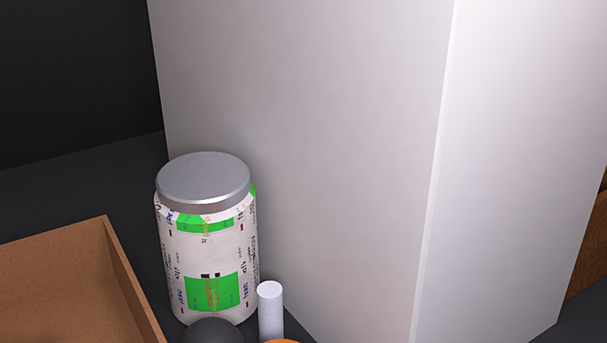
What's the distance to the cylinder at x=270, y=311 from the camera position?

20.8 in

What's the distance to the surface at x=380, y=332 from the camera position?

18.3 in

What's the distance to the surface at x=32, y=209 from the camera position?

29.0 in

What's the distance to the jar at x=208, y=236 from the camera position?

20.1 in

What's the distance to the surface at x=290, y=311 from the camera position?

23.3 in

What's the distance to the surface at x=463, y=232 from the camera position?

16.0 in

From the camera's point of view, is the surface at x=307, y=301 or the surface at x=374, y=113 farther away?

the surface at x=307, y=301

At what distance from the camera does the surface at x=437, y=104 appear?

13.2 in

